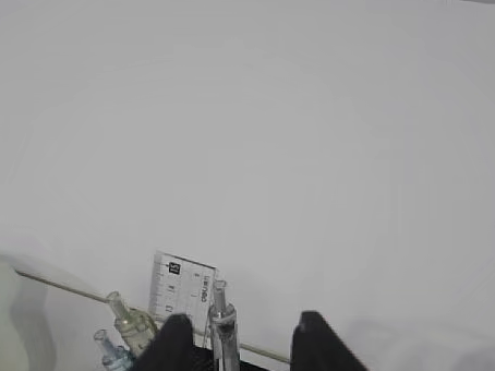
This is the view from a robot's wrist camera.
### Work out how far the gripper fingertips are from the ruler. (in cm) Tell me briefly.
The ruler is 11.4 centimetres away.

